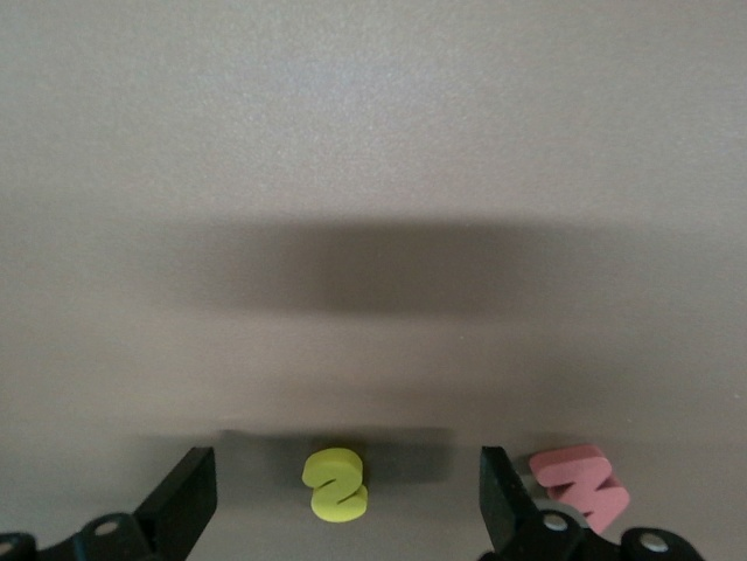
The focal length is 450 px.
<question>What lateral offset separates the dark red letter at (x=580, y=485) from the gripper's fingertips?</question>
<answer>Maybe 8.3 centimeters right.</answer>
<question>What up/down adjustment of the end effector, in its own frame, centers it on the dark red letter at (x=580, y=485)?</question>
<answer>Move 0.8 centimeters down.</answer>
